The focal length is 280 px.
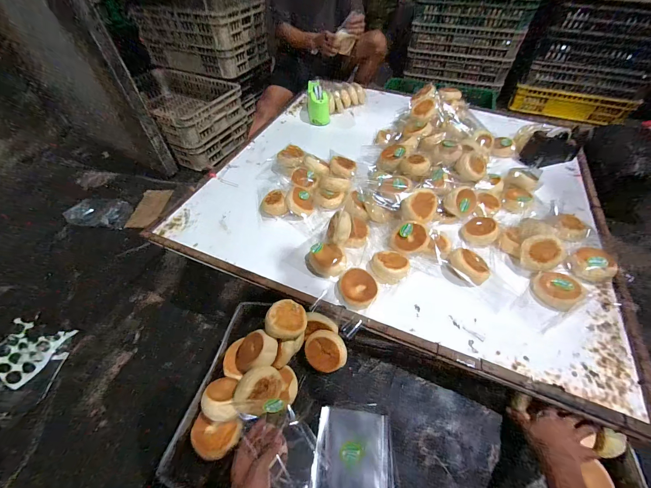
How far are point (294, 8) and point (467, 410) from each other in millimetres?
2075

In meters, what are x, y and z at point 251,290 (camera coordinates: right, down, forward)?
(-0.192, 0.122, 0.726)

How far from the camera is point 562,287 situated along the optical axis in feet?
2.199

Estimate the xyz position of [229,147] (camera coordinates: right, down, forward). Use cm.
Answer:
(-53.3, -53.6, 154.8)

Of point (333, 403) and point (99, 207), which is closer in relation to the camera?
point (333, 403)

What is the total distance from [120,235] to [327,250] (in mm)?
1031

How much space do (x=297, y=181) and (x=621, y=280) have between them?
0.929 meters

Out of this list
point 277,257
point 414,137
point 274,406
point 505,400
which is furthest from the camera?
point 414,137

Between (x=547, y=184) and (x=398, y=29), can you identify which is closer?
(x=547, y=184)

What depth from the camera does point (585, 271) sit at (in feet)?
2.327

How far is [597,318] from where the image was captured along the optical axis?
64.7cm

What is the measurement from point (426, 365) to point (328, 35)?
4.776 ft

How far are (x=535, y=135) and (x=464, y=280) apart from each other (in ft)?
2.610

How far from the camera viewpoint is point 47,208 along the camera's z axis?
3.883 ft

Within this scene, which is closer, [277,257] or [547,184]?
[277,257]

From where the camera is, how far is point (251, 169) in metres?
1.065

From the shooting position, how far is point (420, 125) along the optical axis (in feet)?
3.452

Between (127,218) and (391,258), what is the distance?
1.199m

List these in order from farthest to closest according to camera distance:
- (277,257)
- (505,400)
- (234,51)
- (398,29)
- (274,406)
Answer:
(398,29) > (234,51) > (277,257) > (505,400) > (274,406)

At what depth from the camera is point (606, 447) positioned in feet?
1.693

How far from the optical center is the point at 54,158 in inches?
45.31

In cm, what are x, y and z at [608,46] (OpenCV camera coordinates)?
(170.6, -119.2, 167.9)

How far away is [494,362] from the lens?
576 mm
